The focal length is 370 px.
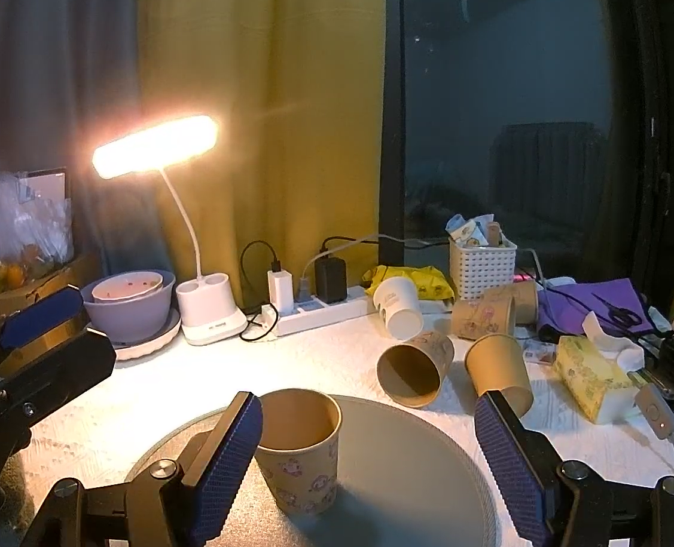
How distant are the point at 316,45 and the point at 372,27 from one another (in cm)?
8.9

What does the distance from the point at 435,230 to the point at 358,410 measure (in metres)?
0.50

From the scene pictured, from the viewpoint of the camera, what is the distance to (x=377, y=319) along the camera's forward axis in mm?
598

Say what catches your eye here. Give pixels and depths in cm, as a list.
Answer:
- lit desk lamp (206, 289): 55.9 cm
- purple bowl (131, 303): 46.2 cm
- tissue box (591, 378): 31.3 cm
- white cup (399, 305): 51.8 cm
- mat (390, 540): 21.5 cm
- printed cup (484, 316): 46.8 cm

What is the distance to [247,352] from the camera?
508 millimetres

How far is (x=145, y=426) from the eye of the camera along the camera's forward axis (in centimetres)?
34.2

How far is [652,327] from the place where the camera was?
0.41 metres

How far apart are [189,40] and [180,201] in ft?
0.83

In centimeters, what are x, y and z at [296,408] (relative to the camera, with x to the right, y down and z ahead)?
(-3.3, 10.5, 27.3)

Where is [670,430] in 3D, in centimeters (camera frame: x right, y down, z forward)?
(31.3, 14.3, 21.5)

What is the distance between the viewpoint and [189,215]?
0.54 meters

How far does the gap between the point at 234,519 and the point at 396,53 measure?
0.72 m

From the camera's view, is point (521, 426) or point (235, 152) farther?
point (235, 152)

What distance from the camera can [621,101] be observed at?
2.601 feet

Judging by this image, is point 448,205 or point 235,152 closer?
point 235,152

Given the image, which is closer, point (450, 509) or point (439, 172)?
point (450, 509)

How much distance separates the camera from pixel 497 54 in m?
0.70

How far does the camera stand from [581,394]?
31.9cm
